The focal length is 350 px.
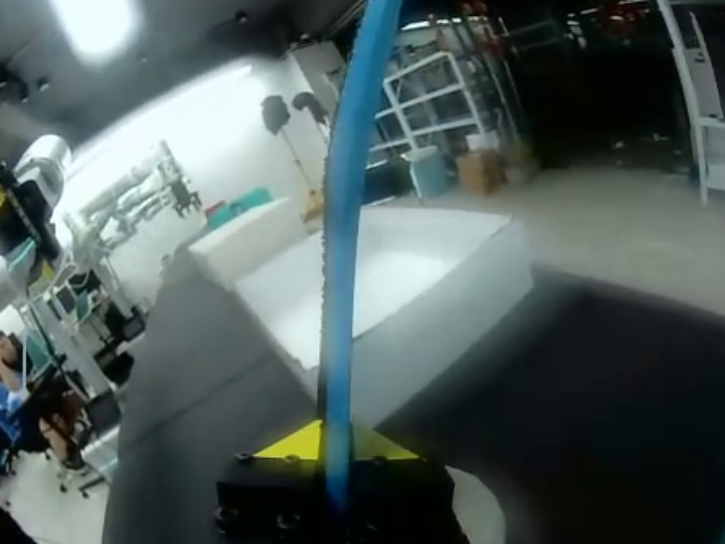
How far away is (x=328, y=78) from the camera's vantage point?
4.553m

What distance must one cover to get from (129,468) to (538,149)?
12.578 ft

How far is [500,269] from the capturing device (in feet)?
1.170

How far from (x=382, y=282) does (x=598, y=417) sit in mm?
408

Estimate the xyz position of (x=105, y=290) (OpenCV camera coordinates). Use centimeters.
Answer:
(-308.6, 17.4, 329.7)

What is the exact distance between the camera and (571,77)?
3334 millimetres

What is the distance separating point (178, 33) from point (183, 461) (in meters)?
4.865

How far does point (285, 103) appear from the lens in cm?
435.7

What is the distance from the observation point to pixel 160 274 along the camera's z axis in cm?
381.4

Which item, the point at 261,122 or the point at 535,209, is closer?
the point at 535,209

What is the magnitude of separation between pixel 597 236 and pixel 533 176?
148.8cm

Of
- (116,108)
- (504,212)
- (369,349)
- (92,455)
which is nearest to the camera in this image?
(369,349)

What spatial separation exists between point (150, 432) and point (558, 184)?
10.541ft

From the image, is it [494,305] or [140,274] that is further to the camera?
[140,274]

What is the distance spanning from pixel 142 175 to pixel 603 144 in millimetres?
4413

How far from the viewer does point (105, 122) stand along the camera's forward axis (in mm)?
3253

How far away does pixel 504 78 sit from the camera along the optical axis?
9.047 ft

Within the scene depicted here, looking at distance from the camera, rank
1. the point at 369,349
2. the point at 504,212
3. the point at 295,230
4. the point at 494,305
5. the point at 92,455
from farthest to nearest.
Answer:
the point at 504,212
the point at 92,455
the point at 295,230
the point at 494,305
the point at 369,349

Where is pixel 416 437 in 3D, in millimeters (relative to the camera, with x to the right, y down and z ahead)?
(50, 147, 280)

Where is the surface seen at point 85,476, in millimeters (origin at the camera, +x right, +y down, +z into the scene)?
(-1903, 1386, 1471)

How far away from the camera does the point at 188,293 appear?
1.151 metres

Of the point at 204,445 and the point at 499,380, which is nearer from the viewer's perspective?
the point at 499,380

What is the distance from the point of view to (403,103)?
3.741 meters
